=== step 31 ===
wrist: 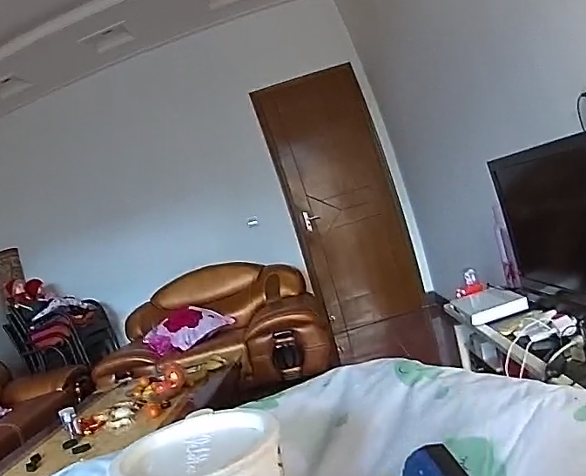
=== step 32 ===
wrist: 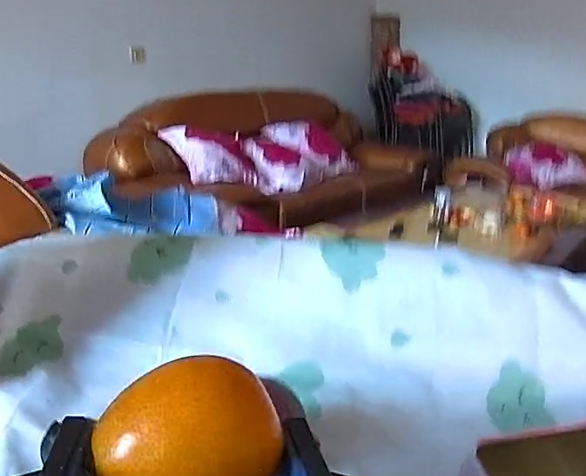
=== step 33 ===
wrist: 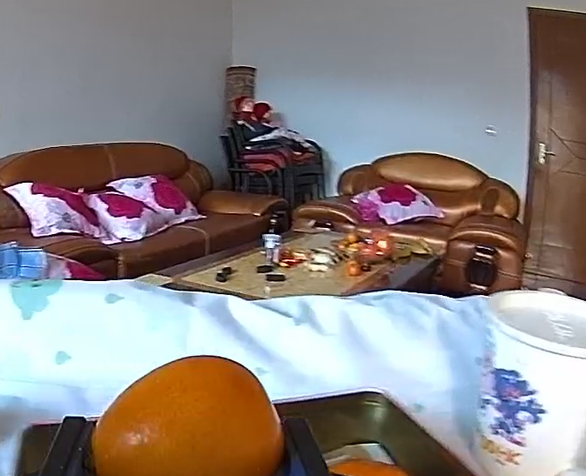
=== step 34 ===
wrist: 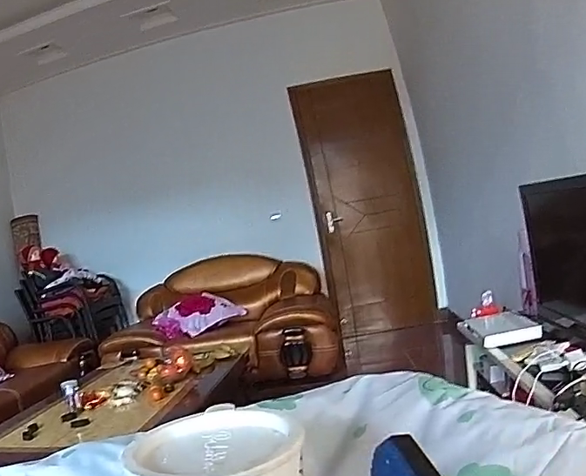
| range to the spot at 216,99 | 439 centimetres |
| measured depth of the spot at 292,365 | 322 centimetres |
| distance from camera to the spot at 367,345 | 405 centimetres |
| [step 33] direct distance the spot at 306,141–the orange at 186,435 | 444 centimetres |
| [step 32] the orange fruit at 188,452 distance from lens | 9 centimetres |
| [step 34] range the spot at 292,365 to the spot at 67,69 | 329 centimetres |
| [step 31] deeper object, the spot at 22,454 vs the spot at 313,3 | The spot at 313,3 |
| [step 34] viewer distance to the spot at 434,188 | 412 centimetres |
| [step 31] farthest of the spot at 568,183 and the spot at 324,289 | The spot at 324,289 |
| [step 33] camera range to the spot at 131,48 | 359 centimetres |
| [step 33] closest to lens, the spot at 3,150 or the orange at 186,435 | The orange at 186,435 |
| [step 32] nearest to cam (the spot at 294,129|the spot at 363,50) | The spot at 294,129 |
